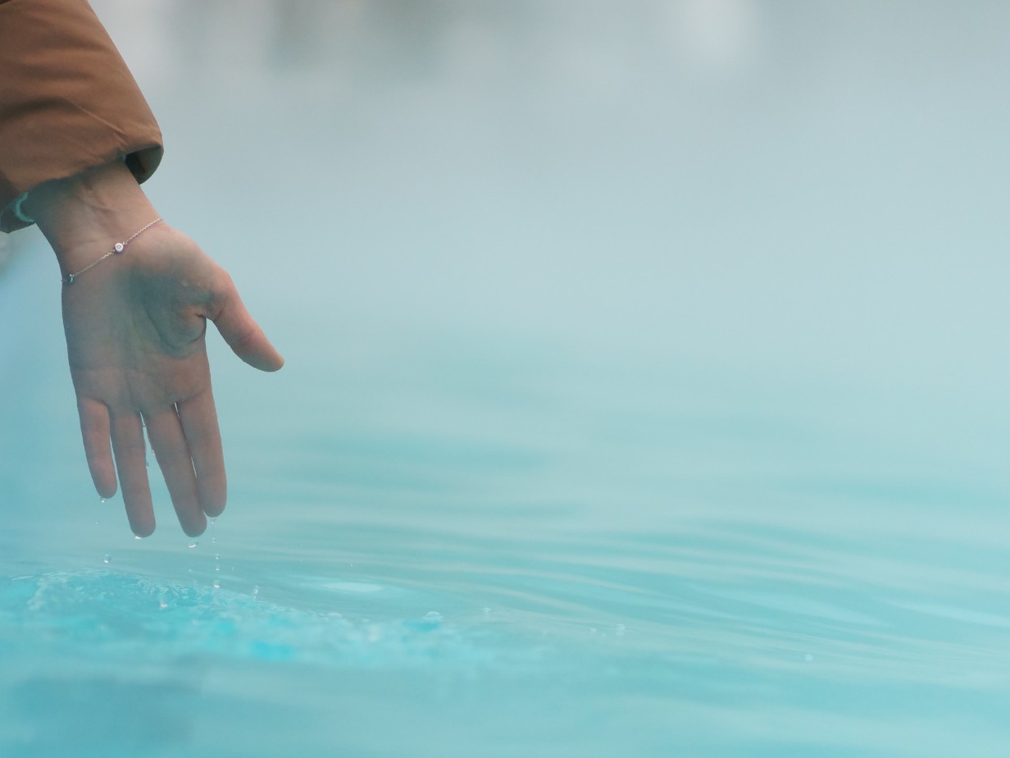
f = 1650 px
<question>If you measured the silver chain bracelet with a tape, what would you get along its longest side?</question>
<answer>Maybe 6.6 cm.</answer>
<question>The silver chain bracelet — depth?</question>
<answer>Roughly 92.9 cm.</answer>
